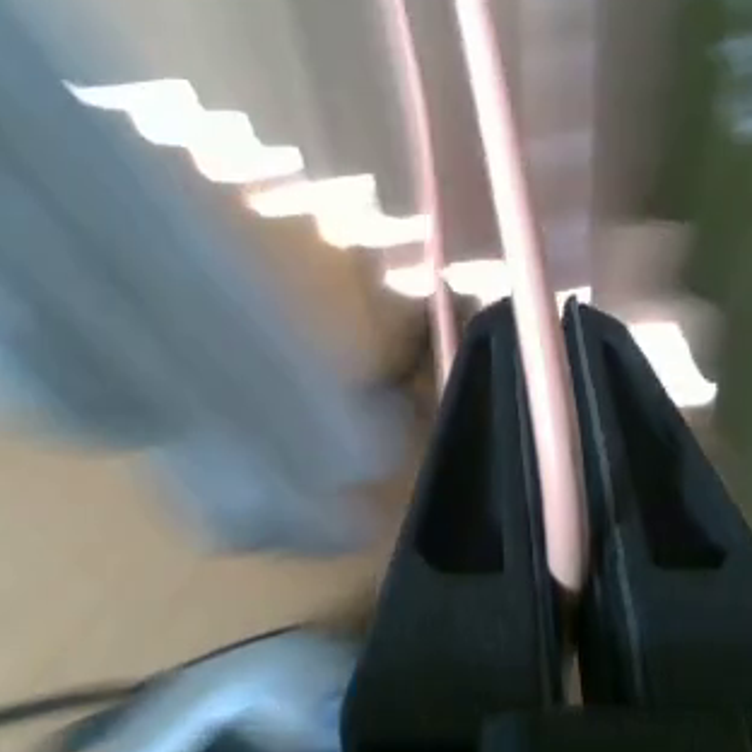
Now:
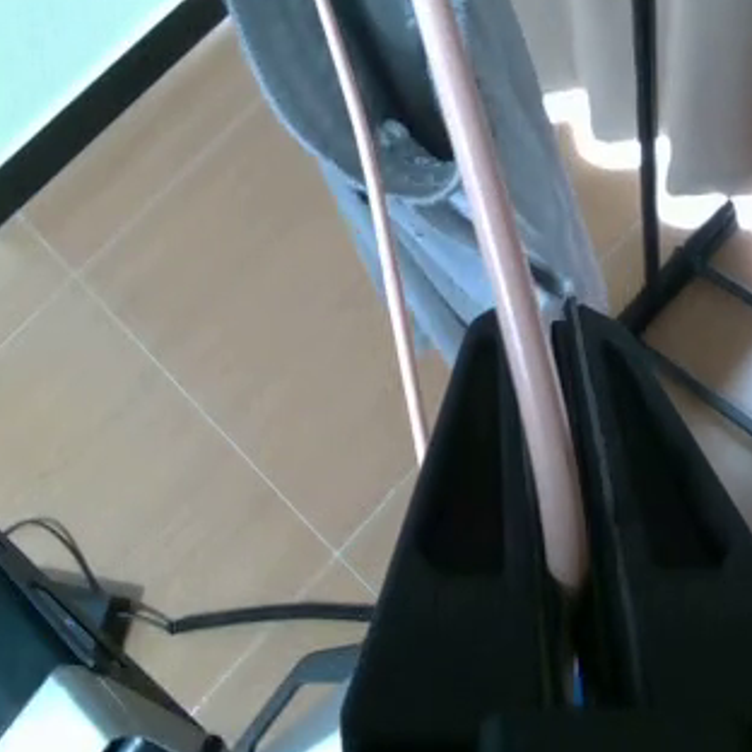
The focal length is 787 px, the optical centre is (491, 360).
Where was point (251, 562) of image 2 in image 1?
[6, 660]
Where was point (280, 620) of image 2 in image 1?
[39, 716]
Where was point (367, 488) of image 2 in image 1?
[135, 564]
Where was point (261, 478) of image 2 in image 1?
[18, 568]
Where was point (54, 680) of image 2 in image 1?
out of view
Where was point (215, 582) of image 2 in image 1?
out of view
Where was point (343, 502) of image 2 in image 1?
[109, 582]
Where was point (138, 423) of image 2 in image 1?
out of view
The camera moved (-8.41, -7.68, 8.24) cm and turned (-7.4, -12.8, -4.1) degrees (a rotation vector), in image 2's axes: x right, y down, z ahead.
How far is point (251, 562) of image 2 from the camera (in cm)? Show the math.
In image 1: (6, 660)
Lens distortion: too large to triangulate
Estimated depth ≈ 120.1 cm
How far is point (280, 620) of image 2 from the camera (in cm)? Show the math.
In image 1: (39, 716)
Lens distortion: too large to triangulate
Estimated depth ≈ 114.0 cm
